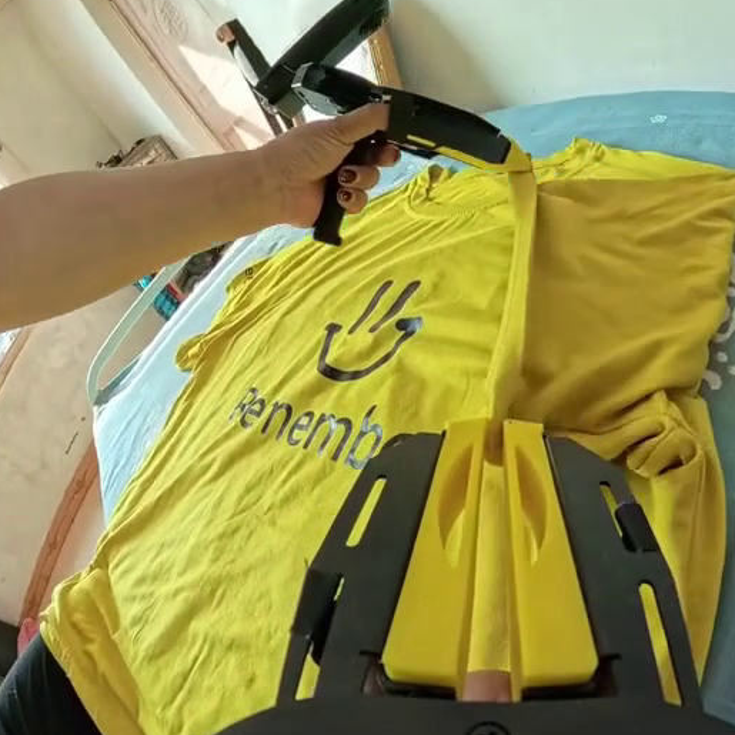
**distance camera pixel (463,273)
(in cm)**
About 41.6 cm

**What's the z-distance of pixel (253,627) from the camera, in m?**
About 0.295 m

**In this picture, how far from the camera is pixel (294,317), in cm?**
About 59.9 cm

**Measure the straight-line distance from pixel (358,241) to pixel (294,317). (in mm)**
About 164 mm

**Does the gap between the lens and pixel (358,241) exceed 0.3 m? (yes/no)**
Yes

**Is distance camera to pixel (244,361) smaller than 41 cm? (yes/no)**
No

